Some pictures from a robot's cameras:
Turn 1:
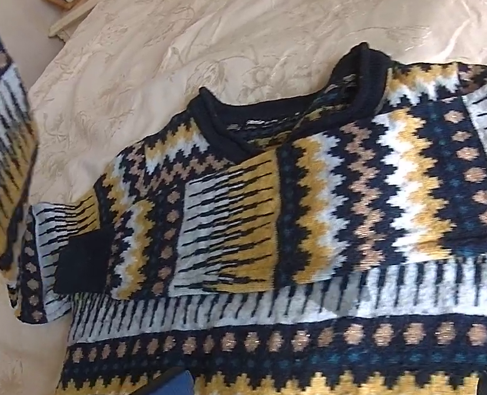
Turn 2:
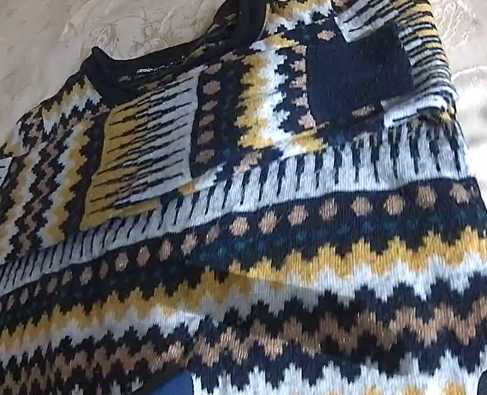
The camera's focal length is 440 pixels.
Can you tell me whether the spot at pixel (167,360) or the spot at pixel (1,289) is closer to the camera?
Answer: spot at pixel (167,360)
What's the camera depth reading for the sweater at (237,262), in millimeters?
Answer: 238
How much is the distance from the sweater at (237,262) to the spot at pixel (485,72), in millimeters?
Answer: 194
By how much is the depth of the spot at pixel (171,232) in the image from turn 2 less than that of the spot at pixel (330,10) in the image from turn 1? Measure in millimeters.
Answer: 173
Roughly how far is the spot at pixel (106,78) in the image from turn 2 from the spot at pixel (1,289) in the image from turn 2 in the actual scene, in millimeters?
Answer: 220
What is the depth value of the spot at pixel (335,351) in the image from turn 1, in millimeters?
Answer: 231
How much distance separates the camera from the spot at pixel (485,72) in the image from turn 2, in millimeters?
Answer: 242
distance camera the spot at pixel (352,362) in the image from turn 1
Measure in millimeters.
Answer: 222
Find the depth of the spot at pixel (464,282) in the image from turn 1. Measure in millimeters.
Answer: 216
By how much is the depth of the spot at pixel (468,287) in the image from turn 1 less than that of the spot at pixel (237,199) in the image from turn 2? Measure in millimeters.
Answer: 54
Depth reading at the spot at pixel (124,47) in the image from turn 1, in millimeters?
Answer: 738
